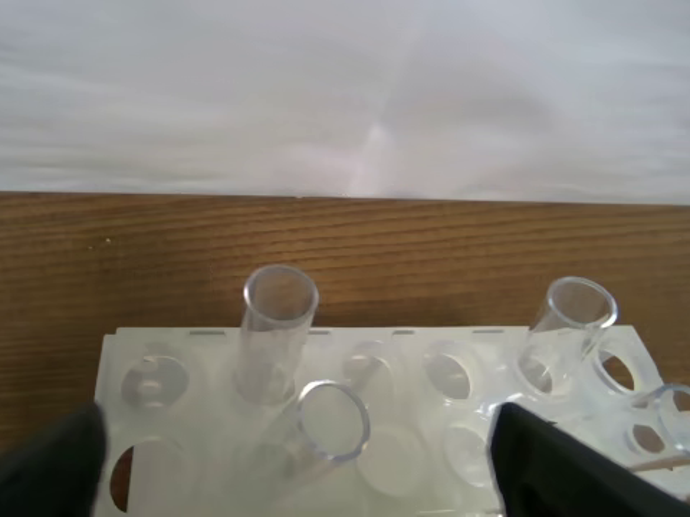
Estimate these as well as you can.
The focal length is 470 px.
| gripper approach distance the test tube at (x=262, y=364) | 3.3 centimetres |
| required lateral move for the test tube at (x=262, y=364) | left |
